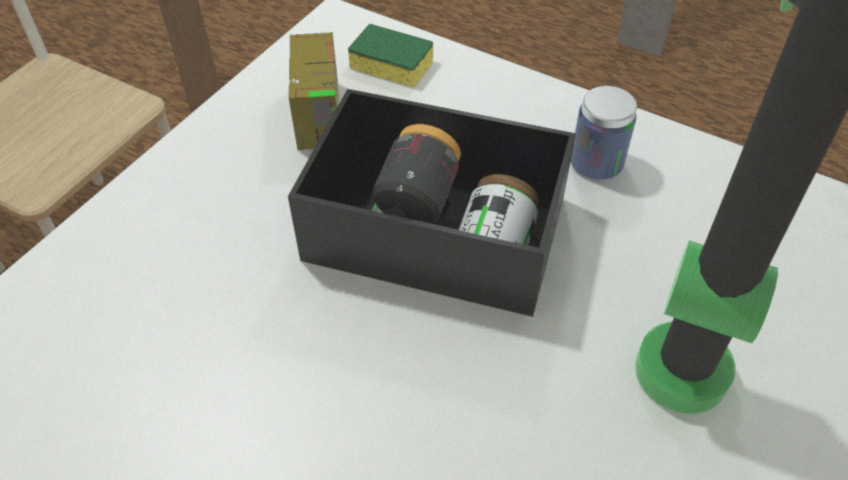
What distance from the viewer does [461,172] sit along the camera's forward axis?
1100 millimetres

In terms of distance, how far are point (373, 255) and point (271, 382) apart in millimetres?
189

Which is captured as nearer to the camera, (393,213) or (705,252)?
(705,252)

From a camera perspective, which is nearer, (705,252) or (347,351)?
(705,252)

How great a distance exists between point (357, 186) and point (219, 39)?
6.520 ft

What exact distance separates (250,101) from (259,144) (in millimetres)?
97

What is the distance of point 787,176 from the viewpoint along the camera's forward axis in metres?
0.645

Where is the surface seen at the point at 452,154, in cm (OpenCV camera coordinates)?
(3.3, -10.0, 94.8)

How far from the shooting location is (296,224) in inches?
38.12

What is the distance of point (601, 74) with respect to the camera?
9.000 ft

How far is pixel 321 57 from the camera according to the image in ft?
3.722

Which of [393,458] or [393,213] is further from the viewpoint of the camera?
[393,213]

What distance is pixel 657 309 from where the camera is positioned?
38.39 inches

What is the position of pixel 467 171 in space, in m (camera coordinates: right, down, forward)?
(0.059, -0.093, 1.095)

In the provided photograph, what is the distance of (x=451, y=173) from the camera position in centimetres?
94.7

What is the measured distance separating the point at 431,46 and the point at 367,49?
0.324 feet

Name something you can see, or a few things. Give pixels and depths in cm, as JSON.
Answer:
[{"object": "sponge", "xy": [391, 55], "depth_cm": 122.9}, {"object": "box", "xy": [312, 86], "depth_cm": 109.4}]

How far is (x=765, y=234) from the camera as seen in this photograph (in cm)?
69.3
